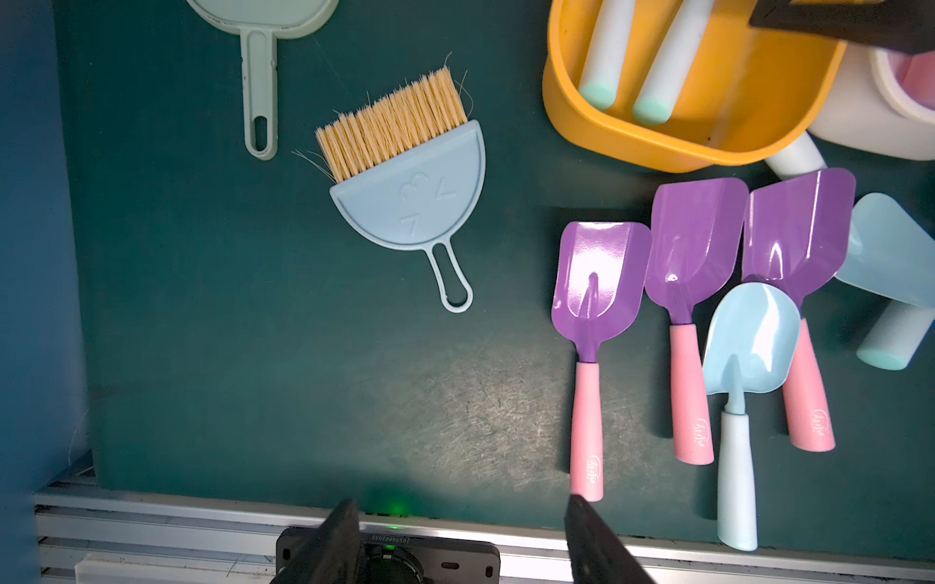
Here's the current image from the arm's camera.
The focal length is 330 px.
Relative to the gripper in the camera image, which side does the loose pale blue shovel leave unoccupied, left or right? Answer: Left.
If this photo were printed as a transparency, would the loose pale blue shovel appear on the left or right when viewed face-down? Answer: Left.
